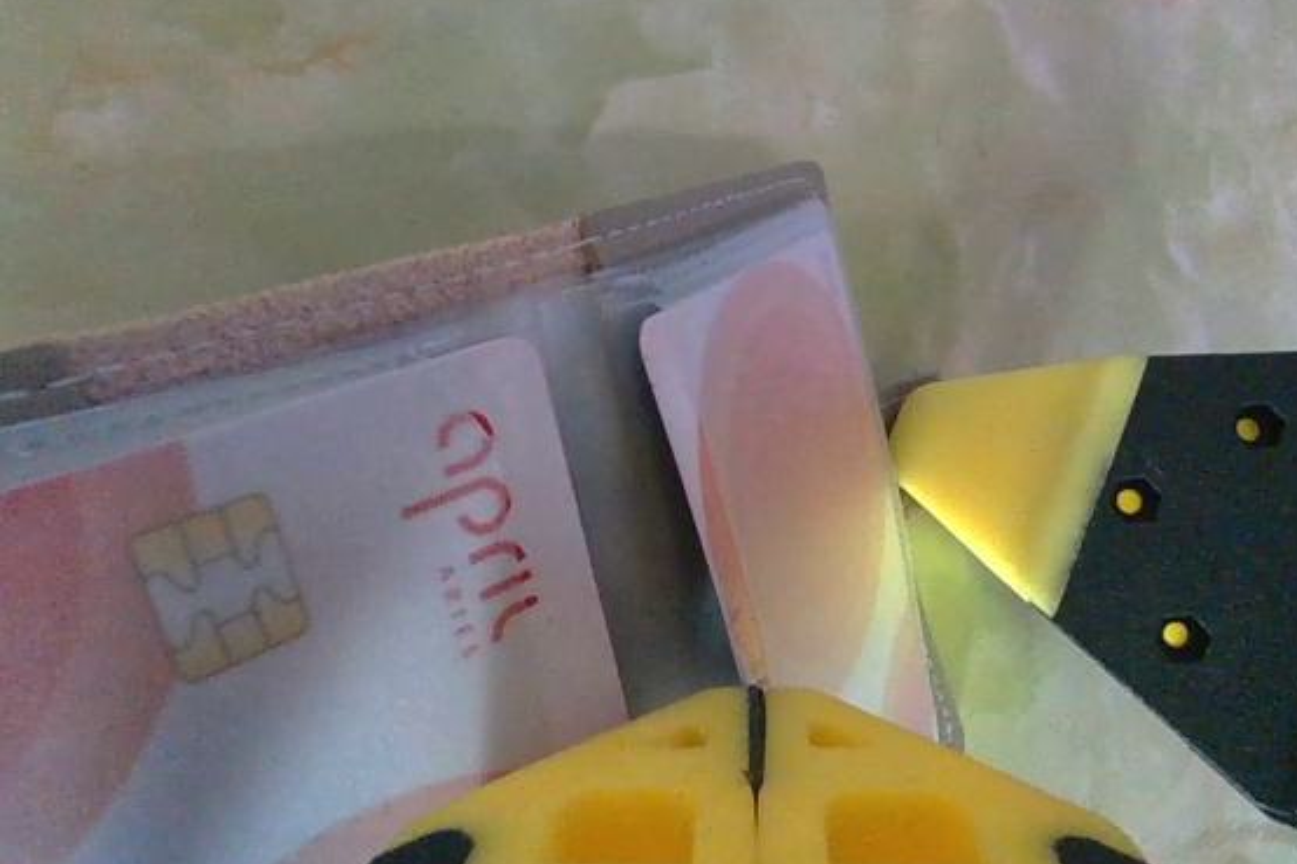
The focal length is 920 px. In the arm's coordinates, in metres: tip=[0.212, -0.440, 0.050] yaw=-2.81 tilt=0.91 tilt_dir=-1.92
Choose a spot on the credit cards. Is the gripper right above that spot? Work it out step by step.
Credit cards: at (785, 513)
Where the gripper would land: (681, 665)
Offset right in the picture: about 0.015 m
Offset up in the picture: about 0.018 m
Picture right, in the arm's axes = (cos(yaw), sin(yaw)) = (cos(-2.81), sin(-2.81)) = (-0.946, -0.326)
Picture up, in the arm's axes = (-sin(yaw), cos(yaw)) = (0.326, -0.946)
Move = offset right * picture right + offset up * picture up = 0.015 * (-0.946, -0.326) + 0.018 * (0.326, -0.946) = (-0.008, -0.022) m
New position = tip + move = (0.212, -0.440) + (-0.008, -0.022) = (0.204, -0.462) m
Distance to move = sqrt((-0.008)^2 + (-0.022)^2) = 0.023 m
Lined up (within 0.02 m)? 0.023 >= 0.02, so no
